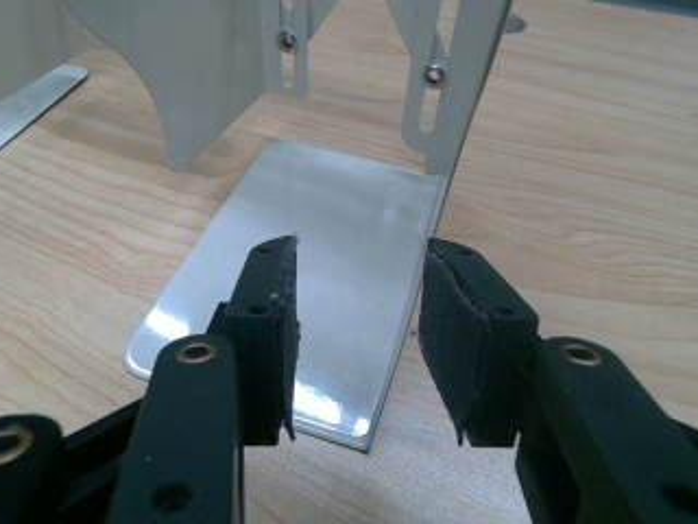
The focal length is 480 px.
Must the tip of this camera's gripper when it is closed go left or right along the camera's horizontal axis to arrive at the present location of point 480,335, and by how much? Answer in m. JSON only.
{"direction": "right", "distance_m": 0.018}

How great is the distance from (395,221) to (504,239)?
0.046 metres

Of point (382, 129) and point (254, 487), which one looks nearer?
point (254, 487)

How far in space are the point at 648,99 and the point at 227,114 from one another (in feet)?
0.817

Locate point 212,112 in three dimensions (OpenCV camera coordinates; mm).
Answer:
(-63, -69, 216)

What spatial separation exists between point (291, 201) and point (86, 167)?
0.330 ft

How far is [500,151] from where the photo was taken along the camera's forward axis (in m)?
0.245

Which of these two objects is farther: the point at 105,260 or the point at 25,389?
the point at 105,260

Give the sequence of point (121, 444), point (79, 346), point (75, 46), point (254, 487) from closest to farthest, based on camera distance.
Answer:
1. point (121, 444)
2. point (254, 487)
3. point (79, 346)
4. point (75, 46)

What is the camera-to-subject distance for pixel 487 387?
0.253 feet

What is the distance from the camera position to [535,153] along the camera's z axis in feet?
0.808

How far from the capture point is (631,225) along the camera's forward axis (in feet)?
0.697

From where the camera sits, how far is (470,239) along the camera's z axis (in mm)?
200

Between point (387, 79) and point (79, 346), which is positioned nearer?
point (79, 346)

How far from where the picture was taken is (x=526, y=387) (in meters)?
0.075

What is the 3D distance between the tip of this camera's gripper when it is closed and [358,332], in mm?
55

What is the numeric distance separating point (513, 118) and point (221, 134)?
0.160 meters

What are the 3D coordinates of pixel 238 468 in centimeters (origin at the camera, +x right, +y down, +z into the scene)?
(-1.3, 2.3, 5.3)

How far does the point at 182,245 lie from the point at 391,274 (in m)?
0.084

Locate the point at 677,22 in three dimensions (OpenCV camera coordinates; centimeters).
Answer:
(25.5, -18.6, 38.1)

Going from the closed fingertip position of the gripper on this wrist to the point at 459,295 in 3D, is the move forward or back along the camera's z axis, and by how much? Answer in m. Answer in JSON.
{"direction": "back", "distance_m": 0.029}

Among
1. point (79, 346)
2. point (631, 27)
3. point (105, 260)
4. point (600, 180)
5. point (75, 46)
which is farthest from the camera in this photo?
point (631, 27)

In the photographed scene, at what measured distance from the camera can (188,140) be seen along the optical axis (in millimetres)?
213

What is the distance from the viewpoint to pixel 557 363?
0.068m

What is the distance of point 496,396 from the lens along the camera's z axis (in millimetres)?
78

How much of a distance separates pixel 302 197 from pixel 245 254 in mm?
41

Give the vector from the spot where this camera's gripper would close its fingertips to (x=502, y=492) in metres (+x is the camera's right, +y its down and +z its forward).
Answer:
(0.040, 0.057, 0.020)
